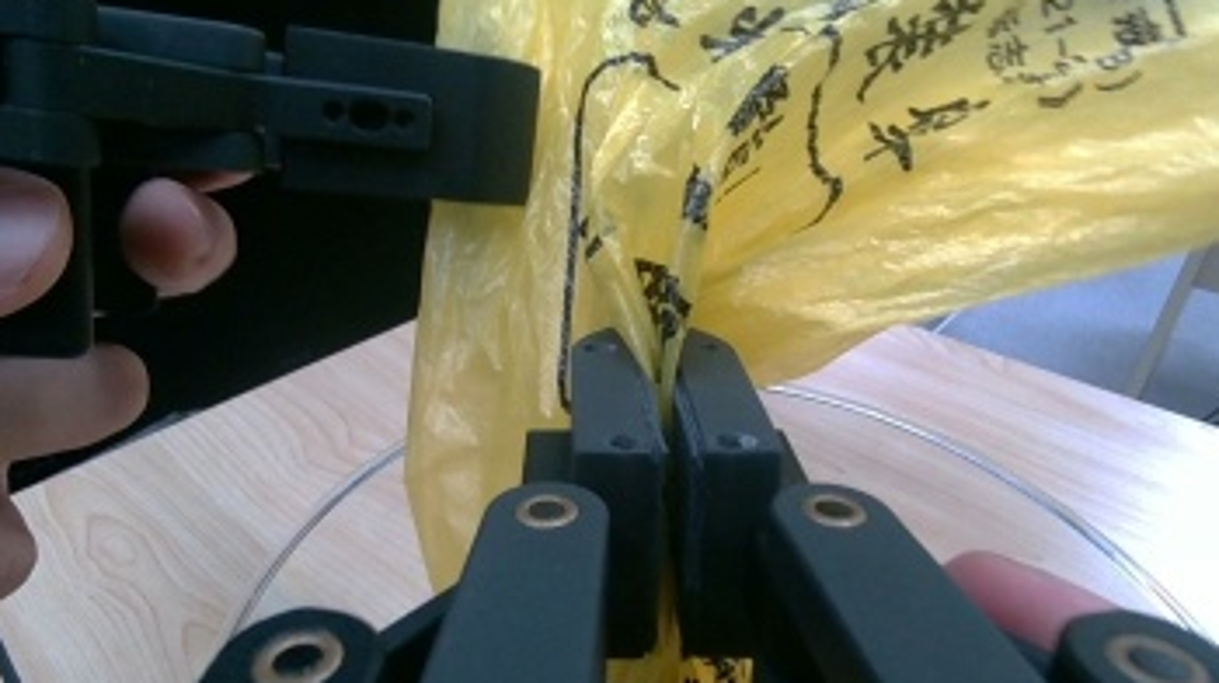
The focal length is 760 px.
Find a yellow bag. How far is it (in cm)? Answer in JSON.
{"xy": [889, 127], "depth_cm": 10.4}
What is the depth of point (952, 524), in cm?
37.2
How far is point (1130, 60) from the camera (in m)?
0.096
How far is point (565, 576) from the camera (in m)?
0.062
